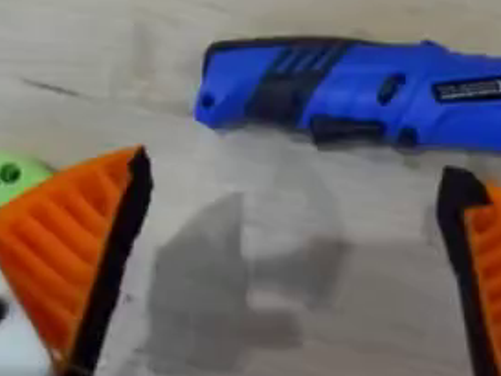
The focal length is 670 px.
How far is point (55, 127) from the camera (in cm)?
33.8
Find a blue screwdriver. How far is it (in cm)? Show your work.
Position in the image: (344, 88)
Opposite edges: (434, 147), (439, 45)
Size in the image = sqrt((439 - 434)^2 + (147 - 45)^2) = 102 px
True size: about 4.8 cm
Depth = focal length * true size / size in the image = 670 * 4.8 / 102 = 31.5 cm
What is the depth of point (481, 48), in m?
0.351
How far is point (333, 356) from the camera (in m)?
0.313
